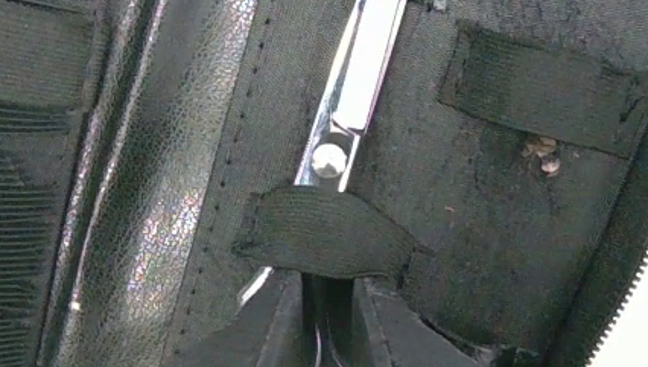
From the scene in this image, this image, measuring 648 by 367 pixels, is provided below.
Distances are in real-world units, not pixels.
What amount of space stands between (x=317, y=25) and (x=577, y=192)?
2.70 inches

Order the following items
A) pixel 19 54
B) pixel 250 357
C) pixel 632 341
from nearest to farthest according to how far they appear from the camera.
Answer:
pixel 250 357, pixel 19 54, pixel 632 341

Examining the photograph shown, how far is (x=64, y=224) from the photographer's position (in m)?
0.151

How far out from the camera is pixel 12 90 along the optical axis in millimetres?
133

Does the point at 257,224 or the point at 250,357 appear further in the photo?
the point at 257,224

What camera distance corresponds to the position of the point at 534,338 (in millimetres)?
150

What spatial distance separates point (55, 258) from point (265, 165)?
53 mm

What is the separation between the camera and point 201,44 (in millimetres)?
150

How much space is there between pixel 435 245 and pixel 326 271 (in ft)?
0.085

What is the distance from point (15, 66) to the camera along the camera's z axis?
0.132m

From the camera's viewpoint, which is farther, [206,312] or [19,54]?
[206,312]

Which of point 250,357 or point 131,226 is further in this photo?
point 131,226

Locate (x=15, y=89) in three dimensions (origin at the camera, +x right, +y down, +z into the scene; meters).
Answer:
(-0.061, -0.019, 0.133)

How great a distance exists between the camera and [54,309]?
0.505 ft

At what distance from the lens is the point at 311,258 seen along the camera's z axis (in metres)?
0.147

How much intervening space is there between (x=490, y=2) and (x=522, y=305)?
6.8 centimetres

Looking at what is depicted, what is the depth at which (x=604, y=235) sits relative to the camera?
0.145 m

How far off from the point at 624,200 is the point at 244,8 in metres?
0.094

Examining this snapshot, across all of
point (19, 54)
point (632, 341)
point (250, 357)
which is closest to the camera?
point (250, 357)

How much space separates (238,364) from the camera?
8.9cm

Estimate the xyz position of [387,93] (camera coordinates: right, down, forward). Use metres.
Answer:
(0.014, -0.020, 0.148)

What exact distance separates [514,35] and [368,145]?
3.9 cm

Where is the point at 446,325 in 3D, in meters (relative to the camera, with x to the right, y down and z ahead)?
(0.029, 0.033, 0.153)
